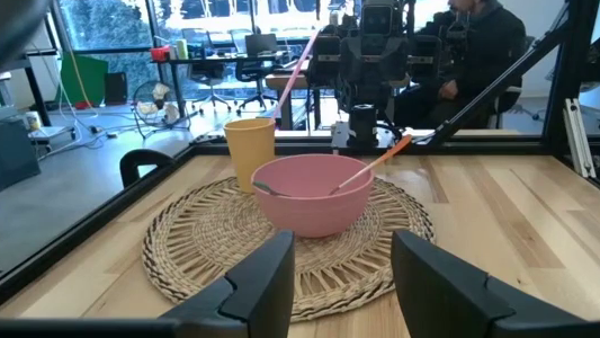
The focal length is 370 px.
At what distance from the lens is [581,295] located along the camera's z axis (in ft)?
1.096

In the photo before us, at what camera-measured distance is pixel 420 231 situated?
454 mm

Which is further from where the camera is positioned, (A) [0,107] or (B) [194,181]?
(A) [0,107]

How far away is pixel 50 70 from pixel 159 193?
5029 millimetres

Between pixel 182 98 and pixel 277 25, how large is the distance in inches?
57.18

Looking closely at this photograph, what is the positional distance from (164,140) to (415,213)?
3852 millimetres

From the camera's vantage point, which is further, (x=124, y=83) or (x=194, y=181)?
(x=124, y=83)

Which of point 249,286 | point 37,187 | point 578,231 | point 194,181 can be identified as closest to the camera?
point 249,286

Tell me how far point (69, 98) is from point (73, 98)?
0.052 m

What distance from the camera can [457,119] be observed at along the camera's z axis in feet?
2.294

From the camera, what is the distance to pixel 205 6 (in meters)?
4.464

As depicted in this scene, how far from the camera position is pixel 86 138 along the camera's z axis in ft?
14.258

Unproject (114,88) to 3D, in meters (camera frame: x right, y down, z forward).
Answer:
(-2.432, -1.051, 4.884)

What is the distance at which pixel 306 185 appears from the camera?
51.9cm

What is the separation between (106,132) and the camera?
175.54 inches

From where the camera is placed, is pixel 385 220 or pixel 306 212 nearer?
pixel 306 212

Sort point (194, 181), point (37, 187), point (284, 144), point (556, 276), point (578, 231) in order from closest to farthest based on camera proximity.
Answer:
point (556, 276)
point (578, 231)
point (194, 181)
point (284, 144)
point (37, 187)

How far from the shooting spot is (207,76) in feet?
14.596

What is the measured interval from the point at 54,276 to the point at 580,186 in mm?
742

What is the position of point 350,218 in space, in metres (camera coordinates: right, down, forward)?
(0.059, 0.057, 0.420)

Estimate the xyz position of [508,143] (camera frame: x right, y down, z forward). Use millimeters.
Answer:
(413, -50, 707)

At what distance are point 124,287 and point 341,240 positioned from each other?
250mm

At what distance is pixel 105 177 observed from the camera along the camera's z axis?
126.20 inches
